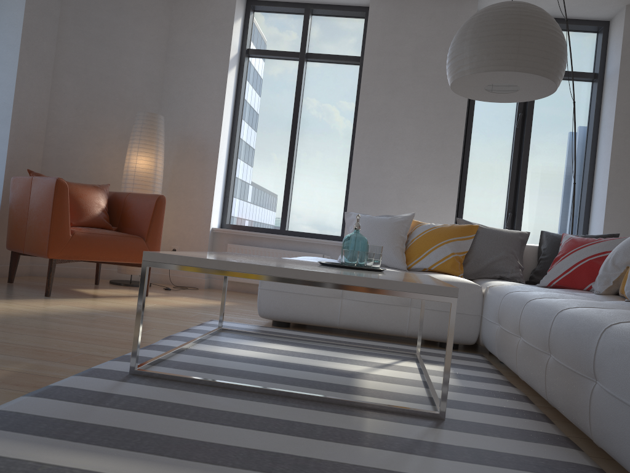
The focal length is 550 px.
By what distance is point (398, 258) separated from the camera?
12.6 ft

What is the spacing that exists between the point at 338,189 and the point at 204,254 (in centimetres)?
352

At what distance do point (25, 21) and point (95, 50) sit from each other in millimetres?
697

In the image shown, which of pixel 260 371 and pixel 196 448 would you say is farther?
pixel 260 371

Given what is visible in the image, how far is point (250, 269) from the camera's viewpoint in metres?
1.87

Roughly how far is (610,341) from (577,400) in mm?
266

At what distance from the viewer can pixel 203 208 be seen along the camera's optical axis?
209 inches

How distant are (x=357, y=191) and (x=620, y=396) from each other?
388cm

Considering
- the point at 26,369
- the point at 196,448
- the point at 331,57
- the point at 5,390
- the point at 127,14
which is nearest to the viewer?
the point at 196,448

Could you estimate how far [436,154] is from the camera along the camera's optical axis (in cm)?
507

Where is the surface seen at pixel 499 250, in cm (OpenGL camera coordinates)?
(130, -10, -385)

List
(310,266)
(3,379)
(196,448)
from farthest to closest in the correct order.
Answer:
(310,266) > (3,379) > (196,448)

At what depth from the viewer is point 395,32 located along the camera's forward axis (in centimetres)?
515

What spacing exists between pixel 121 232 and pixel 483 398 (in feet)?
10.4

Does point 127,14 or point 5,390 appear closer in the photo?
point 5,390

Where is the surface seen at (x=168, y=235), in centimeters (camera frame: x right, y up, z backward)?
(-144, 1, -534)

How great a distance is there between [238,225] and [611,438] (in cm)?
453

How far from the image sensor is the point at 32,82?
14.8 feet

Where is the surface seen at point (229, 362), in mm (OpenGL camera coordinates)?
(-355, -520, -2256)

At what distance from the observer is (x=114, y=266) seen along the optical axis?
520 cm

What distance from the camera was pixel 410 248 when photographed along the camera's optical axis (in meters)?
3.93

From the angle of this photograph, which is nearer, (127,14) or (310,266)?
(310,266)

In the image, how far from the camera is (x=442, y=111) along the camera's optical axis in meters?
5.08
